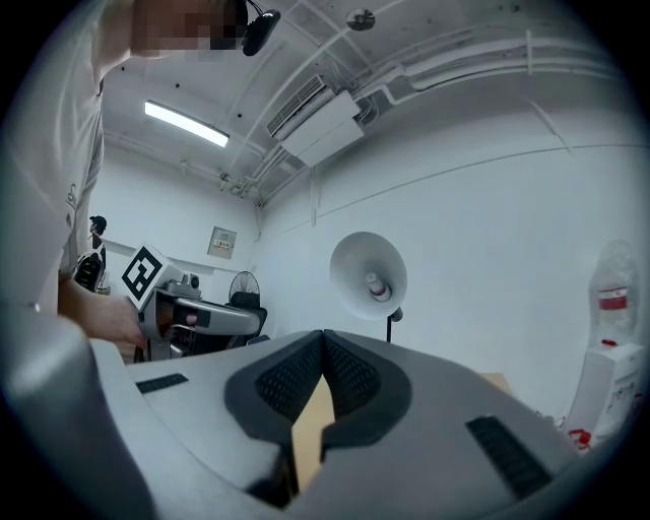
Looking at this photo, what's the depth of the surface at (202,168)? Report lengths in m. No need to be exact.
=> 2.02 m
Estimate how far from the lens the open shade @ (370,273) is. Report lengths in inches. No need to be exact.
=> 11 in
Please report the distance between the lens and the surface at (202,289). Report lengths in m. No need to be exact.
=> 2.19 m
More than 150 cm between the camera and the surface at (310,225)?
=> yep
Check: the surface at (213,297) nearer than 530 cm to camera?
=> yep
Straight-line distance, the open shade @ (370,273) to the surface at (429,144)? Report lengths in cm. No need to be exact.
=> 152 cm
